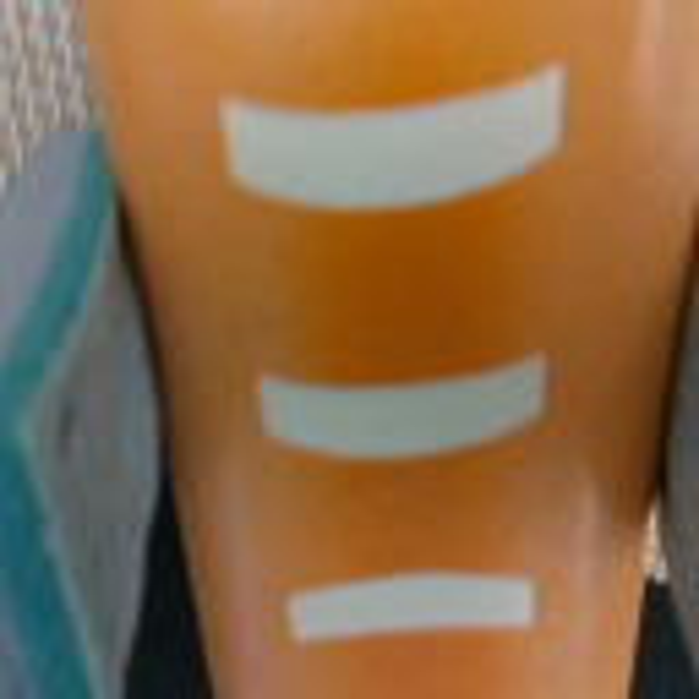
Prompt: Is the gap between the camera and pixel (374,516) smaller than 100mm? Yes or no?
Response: yes

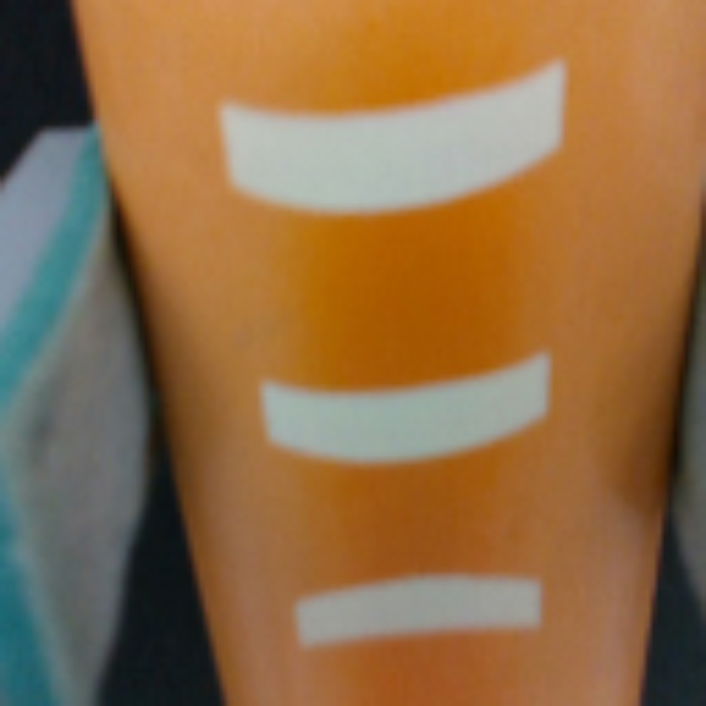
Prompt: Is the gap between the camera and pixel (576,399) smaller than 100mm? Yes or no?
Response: yes

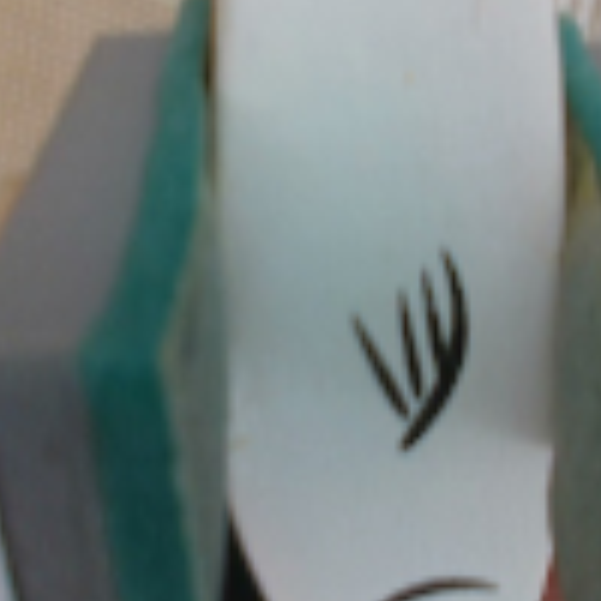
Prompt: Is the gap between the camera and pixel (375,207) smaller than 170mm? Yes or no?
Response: yes

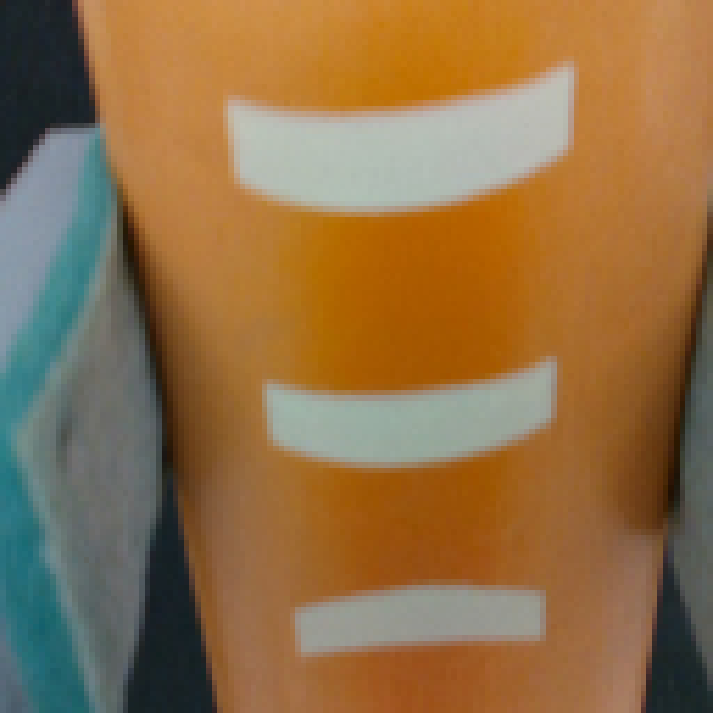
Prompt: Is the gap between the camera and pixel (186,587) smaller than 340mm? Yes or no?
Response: yes

